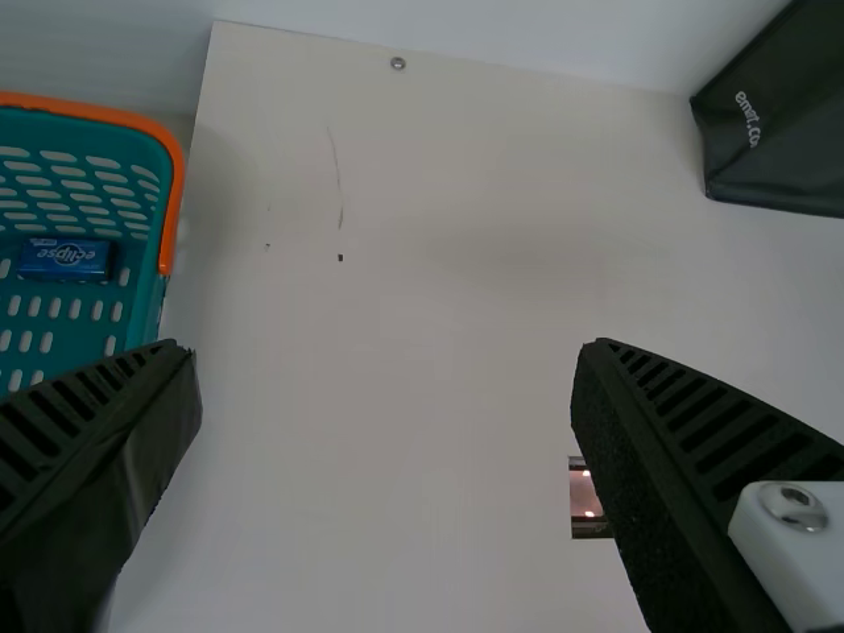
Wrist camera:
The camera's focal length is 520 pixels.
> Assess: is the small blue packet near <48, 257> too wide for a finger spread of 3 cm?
yes
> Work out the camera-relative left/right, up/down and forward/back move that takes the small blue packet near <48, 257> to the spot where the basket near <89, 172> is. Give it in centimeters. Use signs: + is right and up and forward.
[8.7, 6.3, -7.3]
